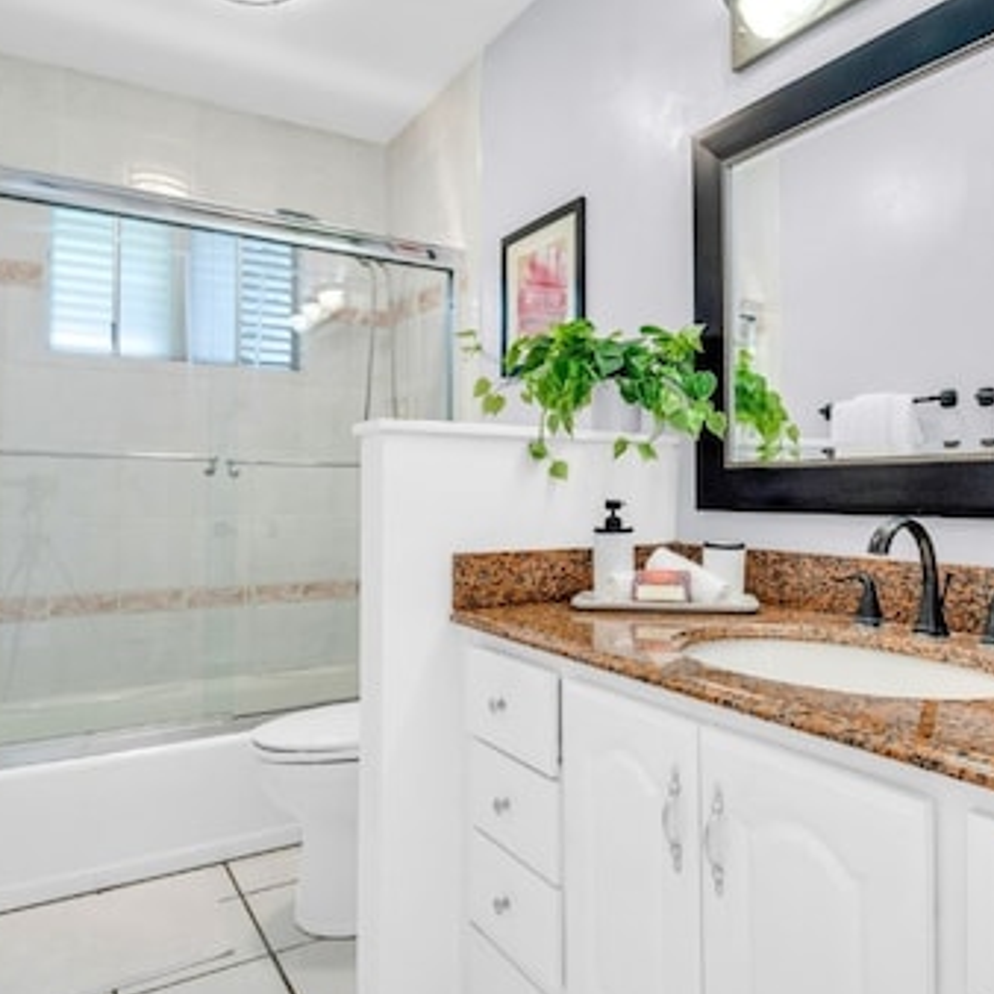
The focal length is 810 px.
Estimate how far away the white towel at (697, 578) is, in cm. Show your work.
Edges: (651, 552), (729, 602)
True span: about 17.1 cm
Span in the image = sqrt((729 - 651)^2 + (602 - 552)^2) = 93 px
Distance = focal length * true span / span in the image = 810 * 17.1 / 93 = 148.9 cm
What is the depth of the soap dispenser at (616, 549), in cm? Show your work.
Edges: (613, 497), (613, 599)
True span: about 19.9 cm
Span in the image = 599 - 497 = 102 px
Distance = focal length * true span / span in the image = 810 * 19.9 / 102 = 158.0 cm
